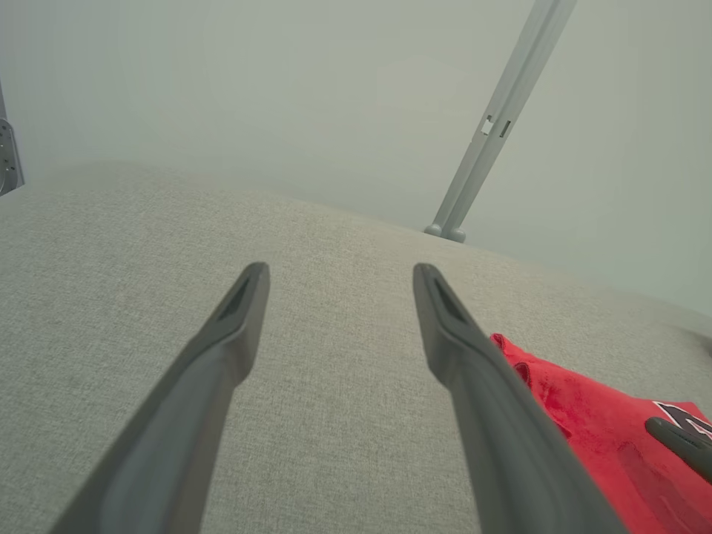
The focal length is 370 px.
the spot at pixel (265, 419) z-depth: 22.6 cm
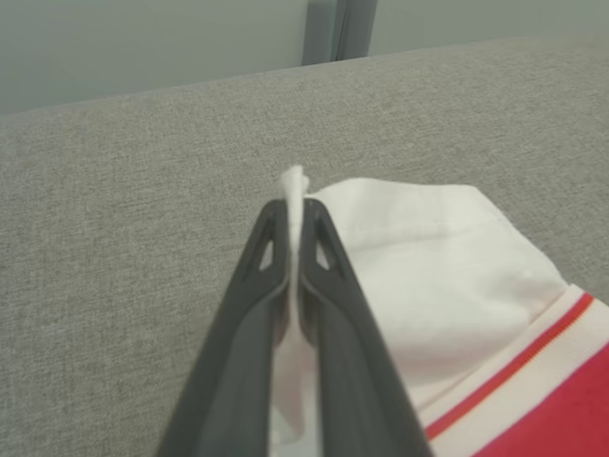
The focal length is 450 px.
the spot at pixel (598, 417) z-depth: 14.8 cm
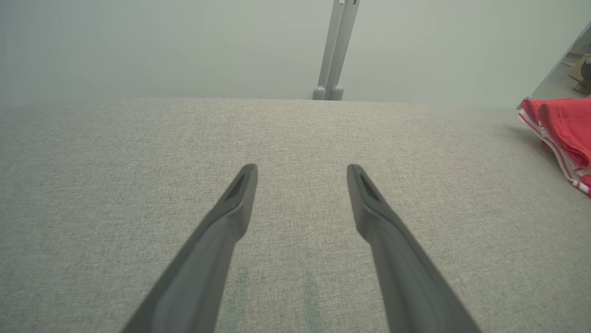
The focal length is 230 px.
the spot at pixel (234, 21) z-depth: 51.9 cm
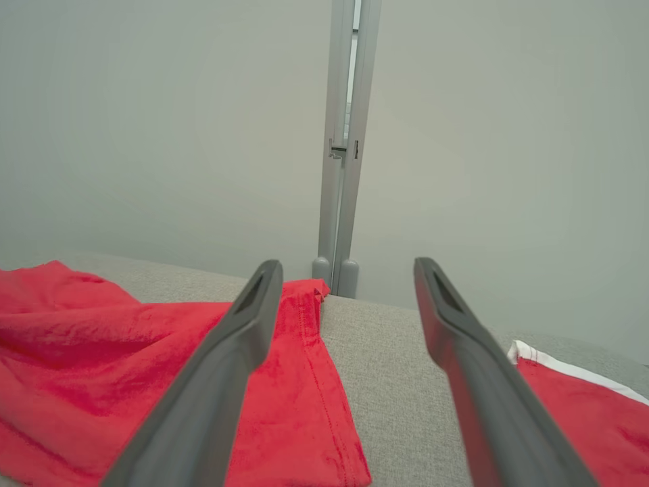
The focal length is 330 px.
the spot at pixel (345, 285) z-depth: 69.2 cm
